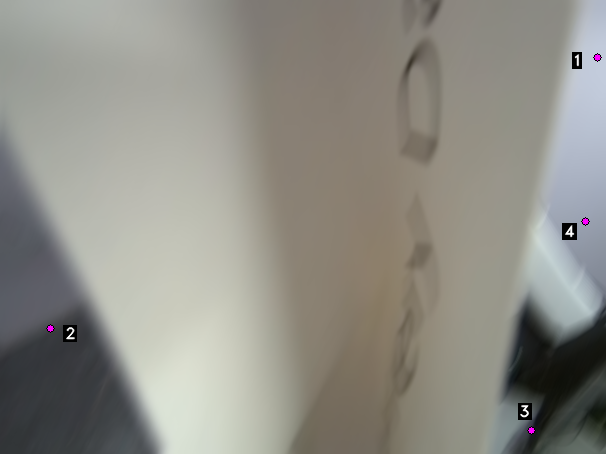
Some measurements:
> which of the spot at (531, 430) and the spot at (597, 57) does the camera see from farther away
The spot at (531, 430)
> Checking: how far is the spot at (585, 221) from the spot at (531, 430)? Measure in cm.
47.5 cm
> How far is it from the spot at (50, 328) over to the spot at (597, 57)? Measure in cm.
107.6 cm
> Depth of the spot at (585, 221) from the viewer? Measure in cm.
61.3 cm
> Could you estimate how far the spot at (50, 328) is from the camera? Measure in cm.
66.4 cm
